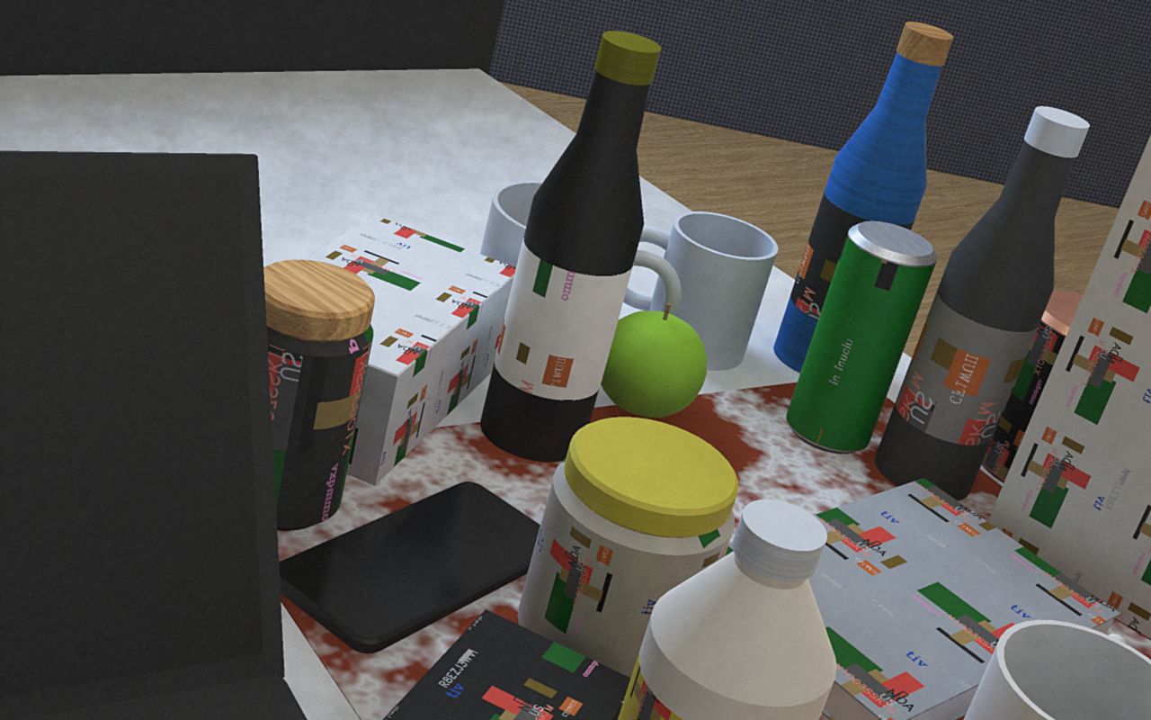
Say the depth of the book near (927, 602).
Around 79.9cm.
From this vantage point, how far off is the bottle near (574, 265)?
Around 81.5cm.
Quick sanity check: the point at (378, 321) more than 100cm out from the camera? (Y/N)
N.
In this picture, how far from the camera is the can near (861, 336)?
Around 91.7cm.
Quick one: depth of the point at (684, 148)?
Around 325.3cm.
